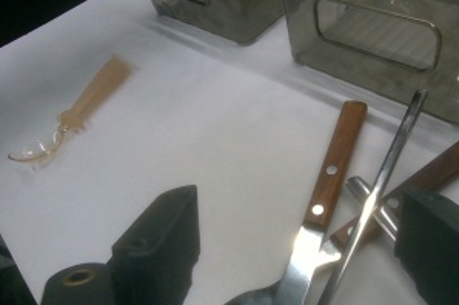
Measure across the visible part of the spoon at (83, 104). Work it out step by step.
Physical size ≈ 12.0 cm
Opposite edges: (24, 161), (127, 64)
Size in the image = √((127 - 24)² + (161 - 64)²) = 141 px
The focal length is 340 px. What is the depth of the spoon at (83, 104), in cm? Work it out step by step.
Depth = focal length × physical size / size in the image = 340 × 12.0 / 141 = 28.9 cm
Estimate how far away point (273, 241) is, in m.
0.188
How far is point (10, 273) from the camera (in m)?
0.302
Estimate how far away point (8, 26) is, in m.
0.465
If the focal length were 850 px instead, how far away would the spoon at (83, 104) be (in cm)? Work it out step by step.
Depth = focal length × physical size / size in the image = 850 × 12.0 / 141 = 72.3 cm
